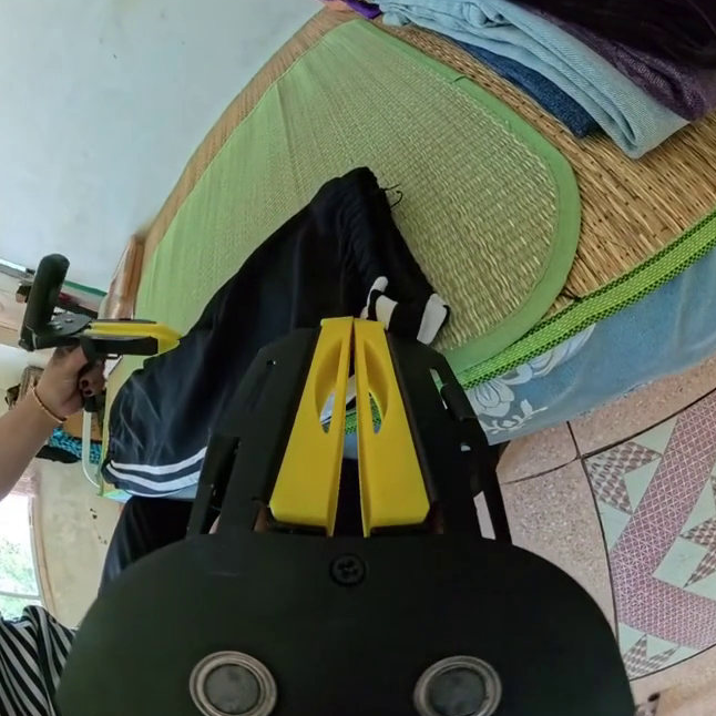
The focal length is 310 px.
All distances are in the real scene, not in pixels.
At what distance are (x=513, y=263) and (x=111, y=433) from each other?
4.027ft

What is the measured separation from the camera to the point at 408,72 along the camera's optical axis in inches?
13.31

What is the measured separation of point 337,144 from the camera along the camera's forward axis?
1.332ft

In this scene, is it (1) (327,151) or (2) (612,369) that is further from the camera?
(1) (327,151)

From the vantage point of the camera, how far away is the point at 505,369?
218 millimetres

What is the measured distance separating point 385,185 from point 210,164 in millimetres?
910

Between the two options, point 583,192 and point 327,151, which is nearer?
point 583,192

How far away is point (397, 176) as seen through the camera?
31.4 centimetres

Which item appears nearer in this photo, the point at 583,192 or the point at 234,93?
the point at 583,192

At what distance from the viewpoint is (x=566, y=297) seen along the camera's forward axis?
188mm

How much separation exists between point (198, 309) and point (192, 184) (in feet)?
2.30

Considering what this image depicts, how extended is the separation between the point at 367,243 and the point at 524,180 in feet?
0.50

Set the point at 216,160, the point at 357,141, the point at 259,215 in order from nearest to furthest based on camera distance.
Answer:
the point at 357,141 < the point at 259,215 < the point at 216,160

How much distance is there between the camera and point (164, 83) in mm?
762

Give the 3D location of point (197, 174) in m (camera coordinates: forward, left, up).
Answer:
(0.950, 0.609, 0.682)

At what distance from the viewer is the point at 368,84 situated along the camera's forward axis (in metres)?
0.39

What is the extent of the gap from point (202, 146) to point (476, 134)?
4.217 ft

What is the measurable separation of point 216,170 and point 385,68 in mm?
662

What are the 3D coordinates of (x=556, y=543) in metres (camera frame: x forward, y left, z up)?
(0.717, -0.579, -0.553)

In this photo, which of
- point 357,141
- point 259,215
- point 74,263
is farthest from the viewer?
point 74,263

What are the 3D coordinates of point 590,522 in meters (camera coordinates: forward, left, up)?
(0.672, -0.653, -0.478)

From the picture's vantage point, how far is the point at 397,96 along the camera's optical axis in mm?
342

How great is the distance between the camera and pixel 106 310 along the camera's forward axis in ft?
4.75
